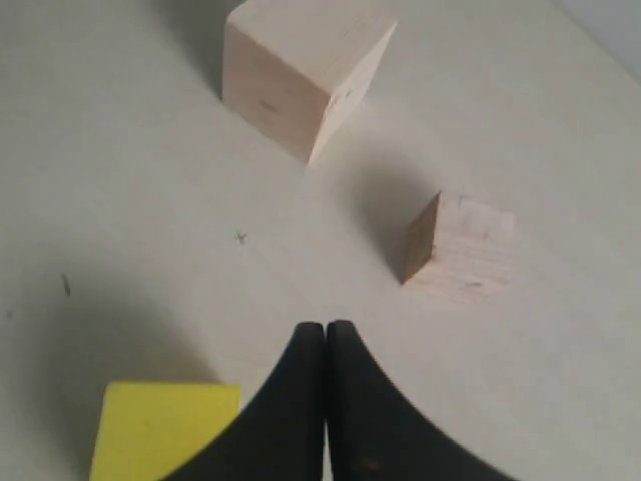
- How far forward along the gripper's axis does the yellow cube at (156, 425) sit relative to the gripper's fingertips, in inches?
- Approximately 3.0 inches.
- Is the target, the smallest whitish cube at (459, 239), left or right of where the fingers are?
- Right.
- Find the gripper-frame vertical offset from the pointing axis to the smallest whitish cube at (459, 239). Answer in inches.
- Down by 1.7 inches.
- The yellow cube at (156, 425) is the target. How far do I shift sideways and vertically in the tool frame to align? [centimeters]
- Left by 7.2 centimeters / down by 8.8 centimeters.
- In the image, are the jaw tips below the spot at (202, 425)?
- No.
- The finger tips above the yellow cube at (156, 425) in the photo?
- Yes.
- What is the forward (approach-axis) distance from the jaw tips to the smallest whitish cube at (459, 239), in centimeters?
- Approximately 17.8 centimeters.
